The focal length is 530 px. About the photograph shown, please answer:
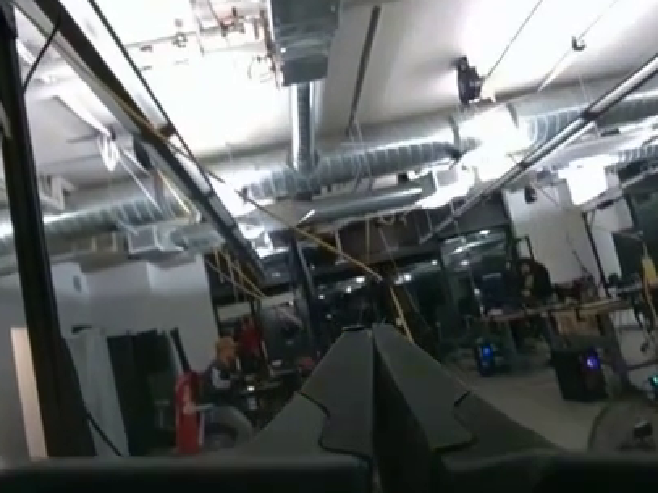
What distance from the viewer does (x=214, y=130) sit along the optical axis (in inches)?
162.47

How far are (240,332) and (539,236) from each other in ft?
11.419

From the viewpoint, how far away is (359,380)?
7.8cm

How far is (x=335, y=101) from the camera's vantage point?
4.297 m

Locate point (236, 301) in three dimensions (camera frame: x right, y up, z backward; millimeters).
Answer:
(-970, -579, -5496)

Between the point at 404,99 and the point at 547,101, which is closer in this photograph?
the point at 404,99

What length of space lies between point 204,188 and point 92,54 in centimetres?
199.0

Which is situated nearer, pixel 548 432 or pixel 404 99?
pixel 548 432

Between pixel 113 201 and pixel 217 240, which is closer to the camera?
pixel 113 201

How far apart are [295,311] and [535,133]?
9.558 feet

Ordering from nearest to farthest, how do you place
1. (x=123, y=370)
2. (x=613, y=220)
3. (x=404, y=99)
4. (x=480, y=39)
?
(x=480, y=39) → (x=404, y=99) → (x=123, y=370) → (x=613, y=220)

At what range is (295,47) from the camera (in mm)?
2937

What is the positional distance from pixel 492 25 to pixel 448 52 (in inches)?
14.10

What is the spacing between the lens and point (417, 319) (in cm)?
598.7

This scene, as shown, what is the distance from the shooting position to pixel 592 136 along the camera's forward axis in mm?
5433

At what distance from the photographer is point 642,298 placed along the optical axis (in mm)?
4449

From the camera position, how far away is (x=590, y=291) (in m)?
5.676

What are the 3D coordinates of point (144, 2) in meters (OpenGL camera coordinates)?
(-0.958, 1.268, -2.724)

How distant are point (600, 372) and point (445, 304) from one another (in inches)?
67.75

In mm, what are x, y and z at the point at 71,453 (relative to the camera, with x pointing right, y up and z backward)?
(-359, -289, -714)

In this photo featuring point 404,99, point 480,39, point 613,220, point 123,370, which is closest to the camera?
point 480,39

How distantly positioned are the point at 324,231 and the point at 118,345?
8.285 ft

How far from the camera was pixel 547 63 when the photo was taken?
4475 millimetres
